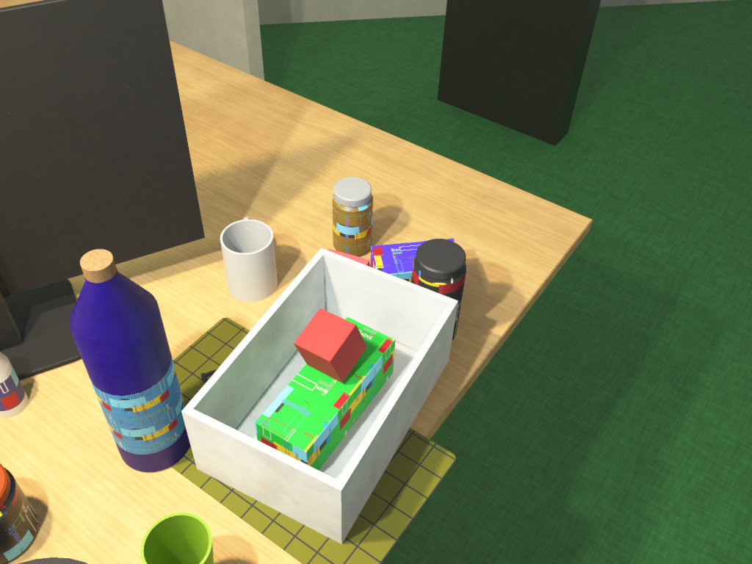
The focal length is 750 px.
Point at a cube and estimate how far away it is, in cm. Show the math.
Pixel: (330, 344)
Opposite edges: (306, 327), (356, 361)
Apparent size = sqrt((356 - 306)^2 + (361 - 327)^2) = 60 px
True size ≈ 7.3 cm
Distance = focal length * true size / apparent size = 750 * 7.3 / 60 = 91.2 cm
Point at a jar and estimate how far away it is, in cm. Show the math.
Pixel: (352, 216)
Opposite edges: (333, 216), (371, 216)
Apparent size = 371 - 333 = 38 px
True size ≈ 5.8 cm
Distance = focal length * true size / apparent size = 750 * 5.8 / 38 = 114.5 cm
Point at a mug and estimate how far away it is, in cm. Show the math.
Pixel: (250, 267)
Opposite edges: (244, 218), (253, 301)
Apparent size = sqrt((253 - 244)^2 + (301 - 218)^2) = 83 px
True size ≈ 12.0 cm
Distance = focal length * true size / apparent size = 750 * 12.0 / 83 = 108.4 cm
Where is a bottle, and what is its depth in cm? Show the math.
Pixel: (129, 365)
Opposite edges: (89, 375), (168, 344)
Apparent size = sqrt((168 - 89)^2 + (375 - 344)^2) = 85 px
True size ≈ 8.5 cm
Distance = focal length * true size / apparent size = 750 * 8.5 / 85 = 75.0 cm
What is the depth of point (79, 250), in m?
1.00
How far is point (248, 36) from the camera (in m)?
2.41
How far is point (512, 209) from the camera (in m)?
1.27
